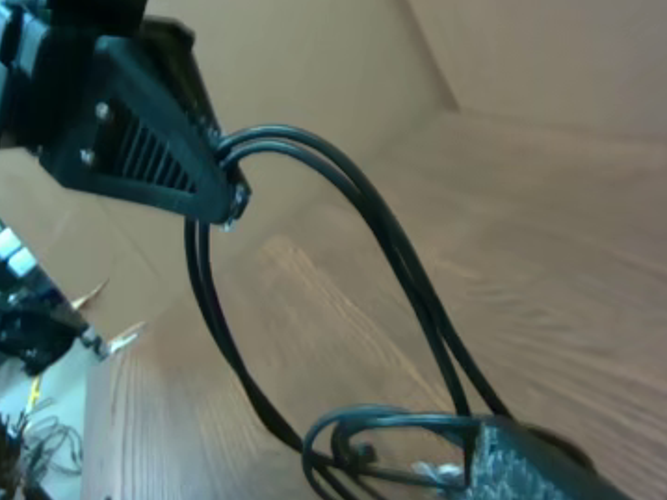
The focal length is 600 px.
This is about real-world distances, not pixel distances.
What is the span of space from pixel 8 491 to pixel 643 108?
30.11 inches

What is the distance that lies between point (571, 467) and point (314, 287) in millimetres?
780

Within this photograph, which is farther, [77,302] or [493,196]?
[77,302]

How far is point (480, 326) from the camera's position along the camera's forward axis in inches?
24.70

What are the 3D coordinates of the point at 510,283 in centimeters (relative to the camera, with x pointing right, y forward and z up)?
(17.9, 65.6, -3.4)

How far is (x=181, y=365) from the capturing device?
883mm

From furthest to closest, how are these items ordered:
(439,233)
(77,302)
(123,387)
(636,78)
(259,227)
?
(259,227) > (77,302) > (123,387) > (439,233) > (636,78)

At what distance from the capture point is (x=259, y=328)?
85.3cm

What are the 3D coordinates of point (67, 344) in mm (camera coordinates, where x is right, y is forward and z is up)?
(-1785, 3885, -639)

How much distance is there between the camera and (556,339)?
567 millimetres

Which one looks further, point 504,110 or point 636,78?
point 504,110

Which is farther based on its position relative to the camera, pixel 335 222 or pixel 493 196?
pixel 335 222

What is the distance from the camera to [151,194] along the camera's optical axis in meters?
0.230

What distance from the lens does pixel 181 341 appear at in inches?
37.15

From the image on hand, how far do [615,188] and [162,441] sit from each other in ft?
1.993

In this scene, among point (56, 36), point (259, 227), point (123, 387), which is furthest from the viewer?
point (259, 227)

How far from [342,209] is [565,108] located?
0.360 meters

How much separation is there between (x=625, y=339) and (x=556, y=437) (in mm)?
106

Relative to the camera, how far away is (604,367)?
20.44 inches

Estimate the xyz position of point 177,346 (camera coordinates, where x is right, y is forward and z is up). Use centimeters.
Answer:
(-24.9, 94.0, -15.3)

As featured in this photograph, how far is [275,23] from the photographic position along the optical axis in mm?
998

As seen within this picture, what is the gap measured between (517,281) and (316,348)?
242mm

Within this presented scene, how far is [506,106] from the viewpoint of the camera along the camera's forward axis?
964 mm
